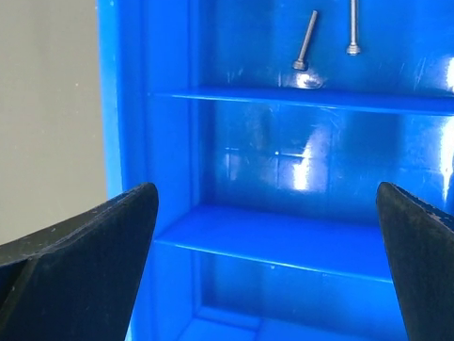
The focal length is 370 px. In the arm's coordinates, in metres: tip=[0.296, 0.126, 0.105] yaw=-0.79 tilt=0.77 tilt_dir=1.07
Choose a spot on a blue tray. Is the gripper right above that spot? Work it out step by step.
Blue tray: pixel (268, 155)
Going straight down, the gripper lands at: (305, 153)
Offset right in the image: about -0.024 m
Offset up in the image: about -0.003 m
Image right, in the arm's axes = (cos(yaw), sin(yaw)) = (cos(-0.79), sin(-0.79)) = (0.704, -0.710)
Image up, in the arm's axes = (-sin(yaw), cos(yaw)) = (0.710, 0.704)
Move = offset right * image right + offset up * image up = -0.024 * (0.704, -0.710) + (-0.003) * (0.710, 0.704) = (-0.019, 0.015) m
New position = tip + move = (0.296, 0.126) + (-0.019, 0.015) = (0.277, 0.141) m
Length of the move = sqrt((-0.019)^2 + 0.015^2) = 0.024 m
Lined up (within 0.02 m)? 0.024 >= 0.02, so no
